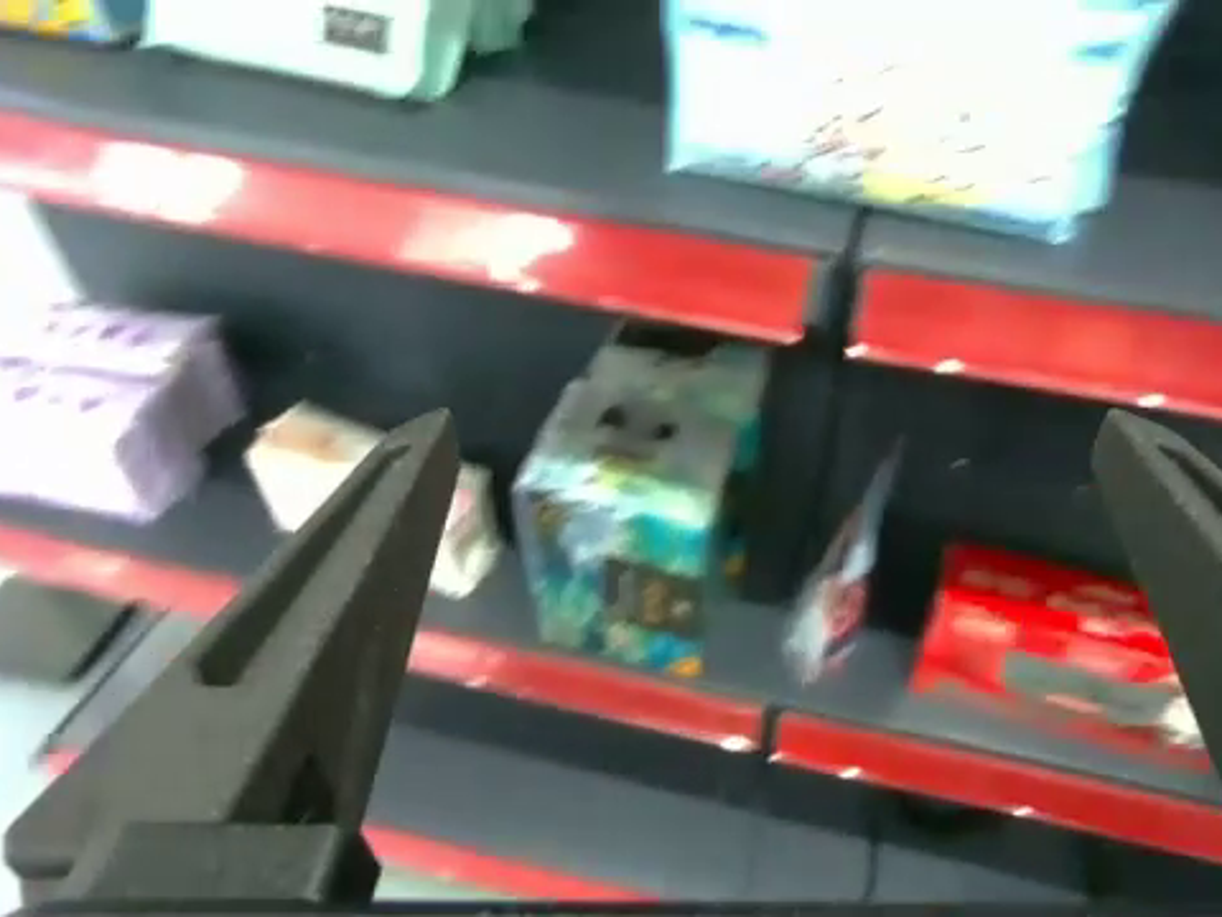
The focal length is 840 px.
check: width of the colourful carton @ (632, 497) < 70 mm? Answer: No
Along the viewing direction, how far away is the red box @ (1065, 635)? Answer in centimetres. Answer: It's 59.6 cm away.
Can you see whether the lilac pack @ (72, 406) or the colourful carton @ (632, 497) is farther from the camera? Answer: That's the lilac pack.
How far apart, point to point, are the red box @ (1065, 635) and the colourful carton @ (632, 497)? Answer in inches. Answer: Straight line: 12.7 in.
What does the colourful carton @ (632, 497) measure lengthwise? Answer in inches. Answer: Maybe 10.0 in.
